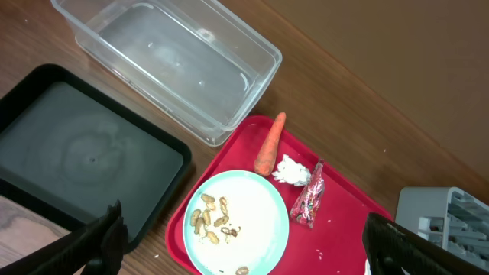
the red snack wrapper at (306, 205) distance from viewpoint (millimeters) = 481
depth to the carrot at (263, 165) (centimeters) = 45.0
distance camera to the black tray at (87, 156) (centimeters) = 39.0
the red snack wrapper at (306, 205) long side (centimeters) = 13.3
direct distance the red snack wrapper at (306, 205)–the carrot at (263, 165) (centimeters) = 12.2
